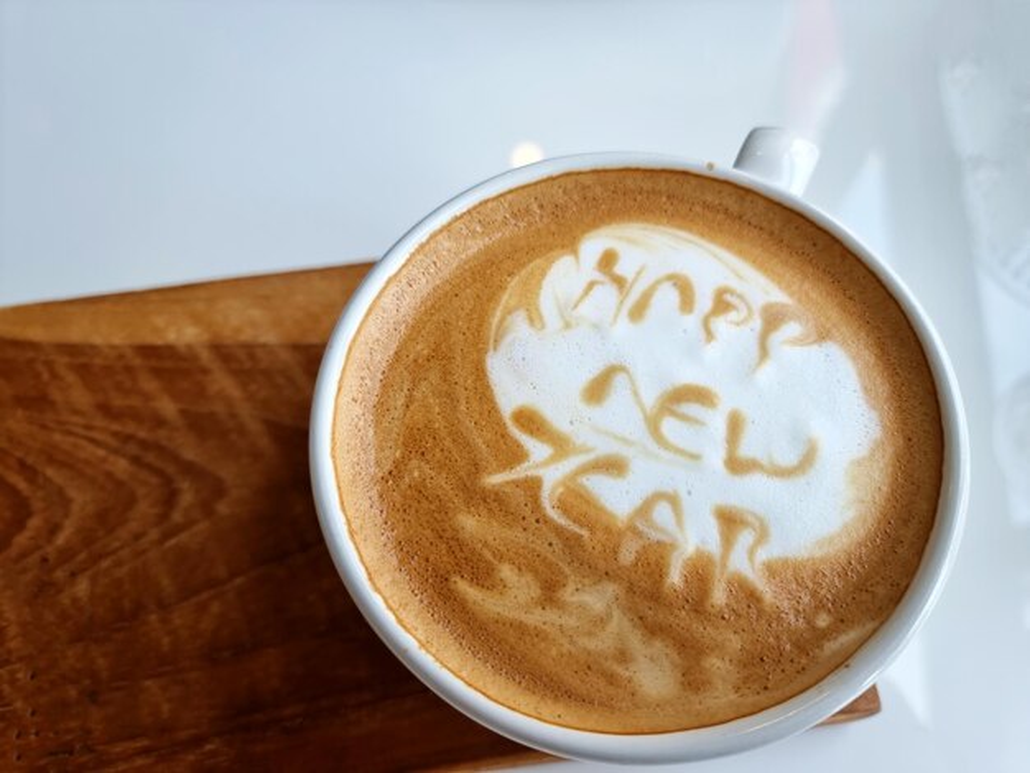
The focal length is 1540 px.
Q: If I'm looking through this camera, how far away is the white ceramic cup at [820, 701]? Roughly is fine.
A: 0.23 metres
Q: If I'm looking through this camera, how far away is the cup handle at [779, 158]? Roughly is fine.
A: 0.27 metres
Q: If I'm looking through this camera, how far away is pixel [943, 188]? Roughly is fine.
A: 0.32 metres
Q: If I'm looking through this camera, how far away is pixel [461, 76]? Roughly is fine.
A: 0.34 metres
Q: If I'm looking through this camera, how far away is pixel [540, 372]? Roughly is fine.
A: 0.25 metres
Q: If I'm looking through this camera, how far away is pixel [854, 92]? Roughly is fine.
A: 0.33 metres
